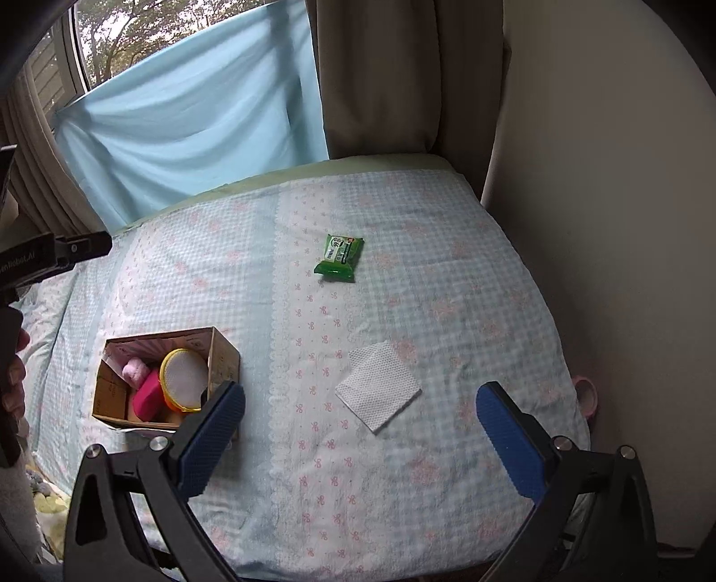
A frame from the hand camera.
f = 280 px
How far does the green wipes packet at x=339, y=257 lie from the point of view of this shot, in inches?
20.9 in.
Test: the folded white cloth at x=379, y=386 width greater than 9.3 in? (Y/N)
N.
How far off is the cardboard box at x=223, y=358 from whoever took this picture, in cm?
40.0 cm.
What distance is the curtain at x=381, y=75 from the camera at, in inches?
22.9 in.
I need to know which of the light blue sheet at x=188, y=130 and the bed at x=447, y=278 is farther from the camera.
The light blue sheet.
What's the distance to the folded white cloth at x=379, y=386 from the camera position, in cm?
41.8 cm.
